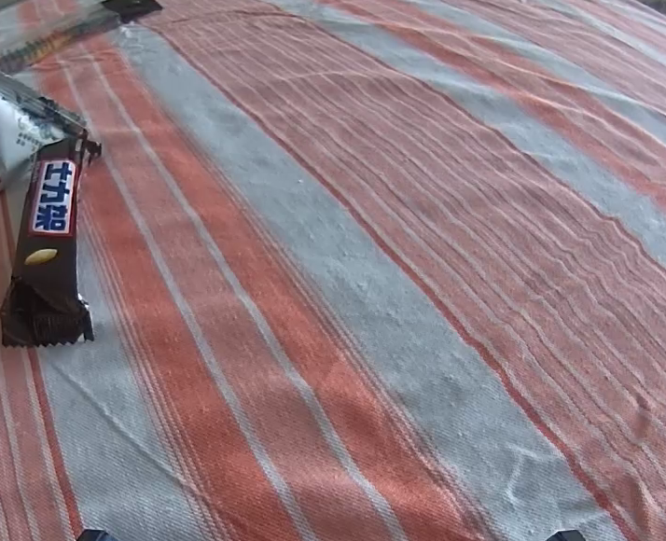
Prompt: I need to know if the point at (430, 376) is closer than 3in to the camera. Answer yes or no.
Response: No.

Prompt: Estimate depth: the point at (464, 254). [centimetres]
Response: About 17.4cm.

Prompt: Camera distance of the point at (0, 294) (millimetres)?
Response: Around 166mm.

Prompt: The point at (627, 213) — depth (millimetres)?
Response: It's 191mm away.

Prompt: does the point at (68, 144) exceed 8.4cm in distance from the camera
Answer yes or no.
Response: Yes.

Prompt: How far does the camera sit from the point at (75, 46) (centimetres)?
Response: The depth is 33.6cm.

